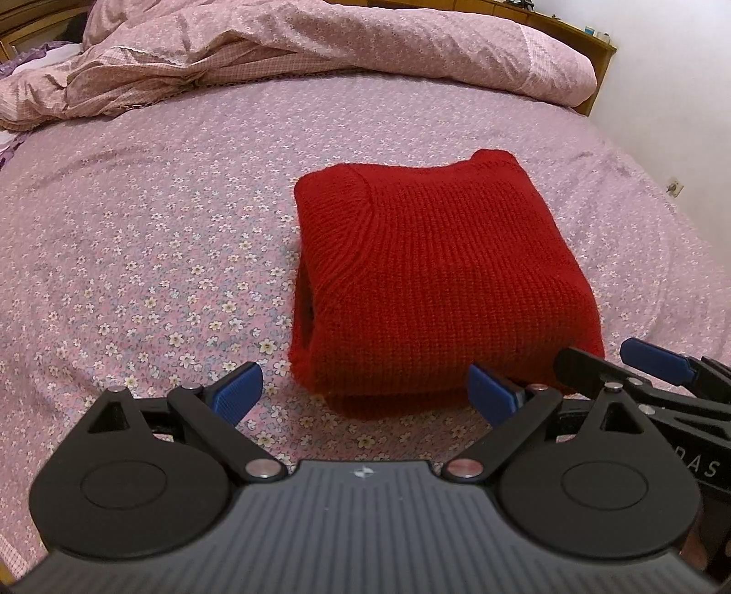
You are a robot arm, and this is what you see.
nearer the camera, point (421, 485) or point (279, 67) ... point (421, 485)
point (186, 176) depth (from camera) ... 347 mm
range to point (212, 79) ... 545 mm
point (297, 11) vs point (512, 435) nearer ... point (512, 435)
